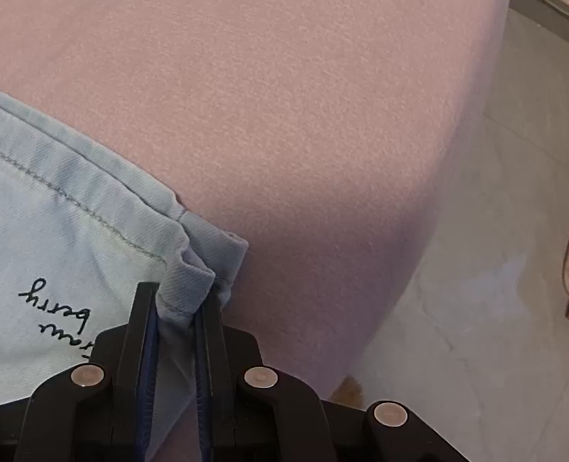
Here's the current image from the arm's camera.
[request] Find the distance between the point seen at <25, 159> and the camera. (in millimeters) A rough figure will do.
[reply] I'd say 111 mm.
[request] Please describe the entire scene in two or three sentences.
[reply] A black gripper is positioned at the corner of a piece of light blue fabric that has a stitched edge and dark lettering. The fabric rests on a surface covered in plain dusty pink material. A pale, smooth floor is visible beyond the edge of that surface.
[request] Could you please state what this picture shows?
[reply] The picture shows a black gripper grasping the corner of a light blue cloth item on a pink-covered surface.
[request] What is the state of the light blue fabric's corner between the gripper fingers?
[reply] Pinched and bunched up
